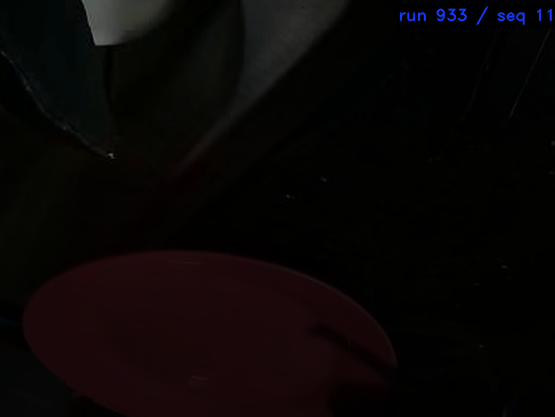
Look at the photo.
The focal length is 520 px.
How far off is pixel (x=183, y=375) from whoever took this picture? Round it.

From where the picture was taken, pixel (x=183, y=375) is about 36 cm away.

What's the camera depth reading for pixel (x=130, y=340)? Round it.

Relative to the camera, pixel (x=130, y=340) sits at a depth of 33 cm.

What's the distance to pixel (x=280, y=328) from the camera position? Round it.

In camera coordinates, pixel (x=280, y=328) has a depth of 31 cm.

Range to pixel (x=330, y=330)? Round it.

Pixel (x=330, y=330) lies at roughly 30 cm from the camera.

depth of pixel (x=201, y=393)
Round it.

Pixel (x=201, y=393) sits 36 cm from the camera.

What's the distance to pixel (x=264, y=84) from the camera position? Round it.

From the look of it, pixel (x=264, y=84) is 22 cm from the camera.

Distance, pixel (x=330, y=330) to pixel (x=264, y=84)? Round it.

Going straight from pixel (x=330, y=330) to pixel (x=264, y=84) covers 15 cm.

